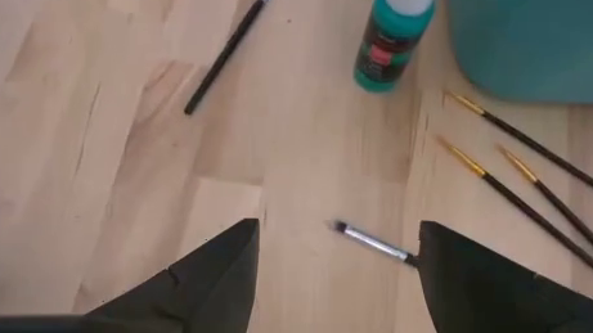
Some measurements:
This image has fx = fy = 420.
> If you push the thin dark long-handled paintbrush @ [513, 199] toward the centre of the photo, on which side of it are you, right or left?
right
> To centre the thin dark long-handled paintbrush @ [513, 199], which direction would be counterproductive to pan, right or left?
left
